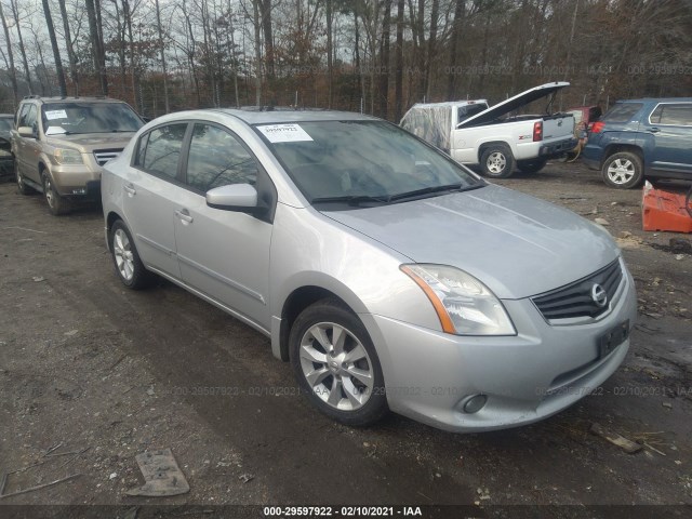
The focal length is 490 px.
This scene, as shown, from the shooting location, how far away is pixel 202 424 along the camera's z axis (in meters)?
2.75

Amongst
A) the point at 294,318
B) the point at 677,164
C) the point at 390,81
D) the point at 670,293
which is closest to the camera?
the point at 294,318

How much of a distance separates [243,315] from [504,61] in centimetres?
2566

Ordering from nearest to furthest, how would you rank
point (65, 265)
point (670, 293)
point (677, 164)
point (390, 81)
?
point (670, 293) → point (65, 265) → point (677, 164) → point (390, 81)

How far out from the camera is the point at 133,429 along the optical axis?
8.91 feet

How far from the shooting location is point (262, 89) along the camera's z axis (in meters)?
25.5

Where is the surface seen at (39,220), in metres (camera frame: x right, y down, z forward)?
(-5.01, -0.64, 7.97)

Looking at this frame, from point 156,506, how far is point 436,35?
2452 centimetres

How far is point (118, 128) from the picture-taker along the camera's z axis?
8602mm

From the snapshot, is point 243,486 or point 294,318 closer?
point 243,486

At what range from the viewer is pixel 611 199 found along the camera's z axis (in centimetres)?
875

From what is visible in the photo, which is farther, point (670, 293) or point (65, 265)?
point (65, 265)

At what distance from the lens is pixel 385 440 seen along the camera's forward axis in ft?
8.44

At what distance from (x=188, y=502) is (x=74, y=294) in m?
3.26

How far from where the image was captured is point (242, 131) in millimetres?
3217

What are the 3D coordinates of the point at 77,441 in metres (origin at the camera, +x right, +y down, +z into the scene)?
(-1.44, 0.98, 2.62)

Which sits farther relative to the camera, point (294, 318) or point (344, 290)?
point (294, 318)

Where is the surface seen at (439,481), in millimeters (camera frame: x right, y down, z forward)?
(442, 1050, 2307)

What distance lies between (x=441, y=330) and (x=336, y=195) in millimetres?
1136

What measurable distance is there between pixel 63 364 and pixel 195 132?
1.91 metres

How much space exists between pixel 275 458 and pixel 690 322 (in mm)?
3450

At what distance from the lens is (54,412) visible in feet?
9.45

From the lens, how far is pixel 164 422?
278 cm
